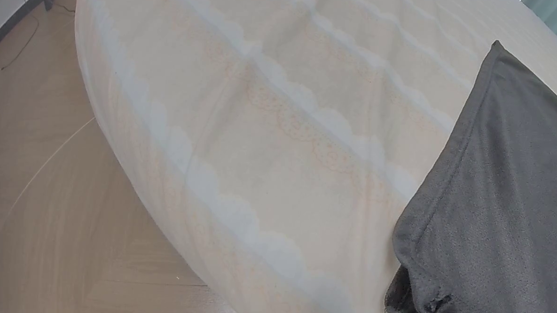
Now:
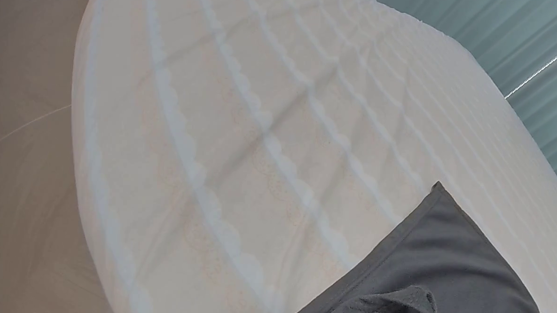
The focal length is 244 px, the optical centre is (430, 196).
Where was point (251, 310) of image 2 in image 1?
[344, 162]
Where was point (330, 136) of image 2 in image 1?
[376, 15]
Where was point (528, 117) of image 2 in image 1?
[547, 18]
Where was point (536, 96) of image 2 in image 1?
out of view
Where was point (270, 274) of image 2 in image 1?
[357, 125]
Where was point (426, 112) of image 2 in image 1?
[454, 2]
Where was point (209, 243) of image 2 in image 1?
[280, 102]
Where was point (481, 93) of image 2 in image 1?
out of view
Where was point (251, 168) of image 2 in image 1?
[307, 39]
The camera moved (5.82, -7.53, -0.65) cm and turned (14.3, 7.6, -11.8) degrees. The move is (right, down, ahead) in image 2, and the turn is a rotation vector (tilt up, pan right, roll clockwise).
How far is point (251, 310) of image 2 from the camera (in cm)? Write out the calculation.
Match in image 1: (344, 162)
Lens distortion: too large to triangulate
Estimated depth ≈ 13.3 cm
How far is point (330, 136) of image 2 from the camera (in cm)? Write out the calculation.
Match in image 1: (376, 15)
Lens distortion: too large to triangulate
Estimated depth ≈ 25.6 cm
